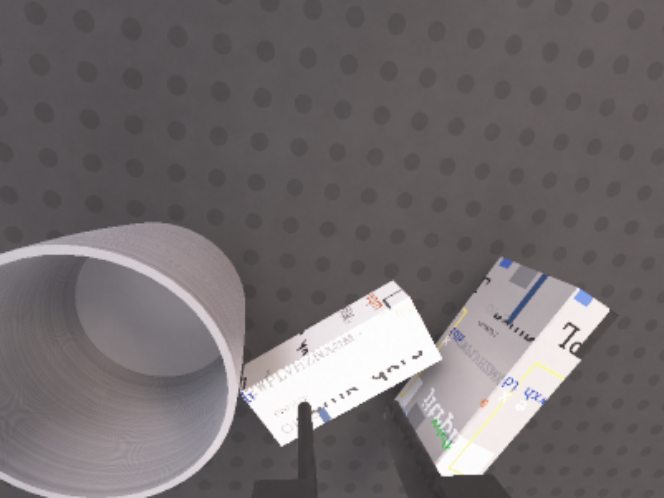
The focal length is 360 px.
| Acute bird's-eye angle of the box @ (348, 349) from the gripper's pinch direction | 31° |
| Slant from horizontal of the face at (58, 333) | 85° |
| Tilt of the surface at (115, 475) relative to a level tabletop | 89° |
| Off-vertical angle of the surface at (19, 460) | 1° |
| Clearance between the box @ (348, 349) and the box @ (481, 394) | 1.0 centimetres |
